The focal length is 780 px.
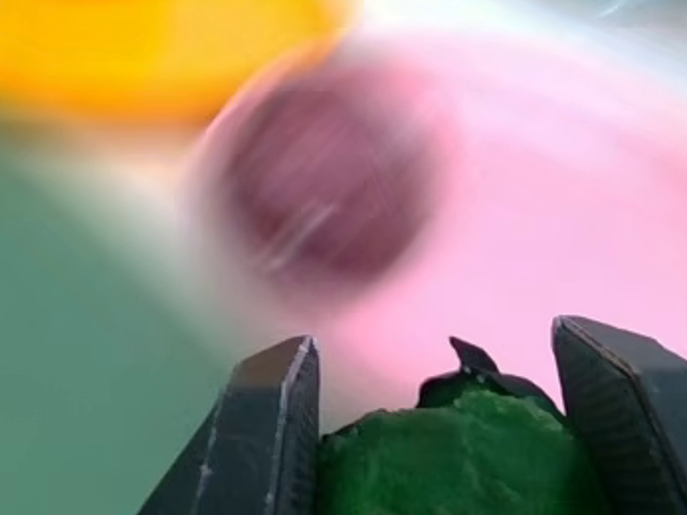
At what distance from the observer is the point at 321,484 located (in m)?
0.08

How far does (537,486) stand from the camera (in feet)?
0.24

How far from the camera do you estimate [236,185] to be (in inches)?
9.77

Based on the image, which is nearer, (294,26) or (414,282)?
(414,282)

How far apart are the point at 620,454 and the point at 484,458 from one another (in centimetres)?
1.3

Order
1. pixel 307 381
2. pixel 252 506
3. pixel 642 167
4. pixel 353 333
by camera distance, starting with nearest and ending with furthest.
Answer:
pixel 252 506
pixel 307 381
pixel 353 333
pixel 642 167

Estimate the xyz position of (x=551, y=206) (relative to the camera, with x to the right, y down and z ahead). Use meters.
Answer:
(0.073, -0.018, 0.275)

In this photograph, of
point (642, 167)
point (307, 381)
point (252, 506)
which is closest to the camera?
point (252, 506)

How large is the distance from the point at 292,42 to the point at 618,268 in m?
0.16

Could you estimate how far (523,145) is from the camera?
0.994 ft

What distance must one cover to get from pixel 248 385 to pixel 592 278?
0.641ft

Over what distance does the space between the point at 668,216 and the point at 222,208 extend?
0.16m

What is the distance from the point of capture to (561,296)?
23.9 cm

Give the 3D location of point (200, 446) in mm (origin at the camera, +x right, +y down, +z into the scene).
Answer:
(-12, 17, 68)

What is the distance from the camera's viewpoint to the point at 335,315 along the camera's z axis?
212 millimetres

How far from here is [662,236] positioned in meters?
0.27

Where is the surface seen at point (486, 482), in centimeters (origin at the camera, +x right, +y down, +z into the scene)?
(1.3, 2.1, 7.3)

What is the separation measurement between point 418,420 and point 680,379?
0.084ft

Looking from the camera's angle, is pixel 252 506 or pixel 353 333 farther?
pixel 353 333

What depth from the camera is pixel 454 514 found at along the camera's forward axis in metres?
0.07

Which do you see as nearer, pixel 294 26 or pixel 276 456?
pixel 276 456

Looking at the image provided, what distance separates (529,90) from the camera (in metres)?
0.32
